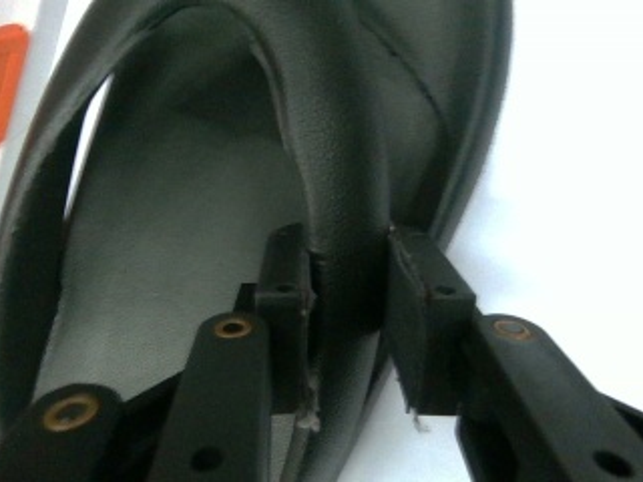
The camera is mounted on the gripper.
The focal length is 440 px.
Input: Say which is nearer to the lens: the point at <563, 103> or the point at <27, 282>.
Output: point at <27, 282>
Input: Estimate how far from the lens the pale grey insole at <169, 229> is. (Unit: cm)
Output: 10.9
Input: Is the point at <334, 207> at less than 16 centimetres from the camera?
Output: yes
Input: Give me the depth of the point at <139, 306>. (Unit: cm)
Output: 11.0
